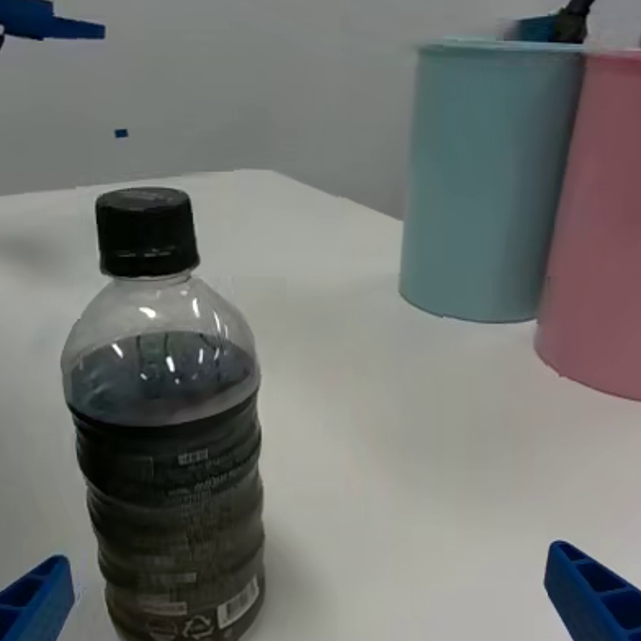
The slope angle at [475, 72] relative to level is 85°.
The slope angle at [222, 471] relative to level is 83°.
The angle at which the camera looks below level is 24°.
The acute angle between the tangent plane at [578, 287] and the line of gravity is 2°.
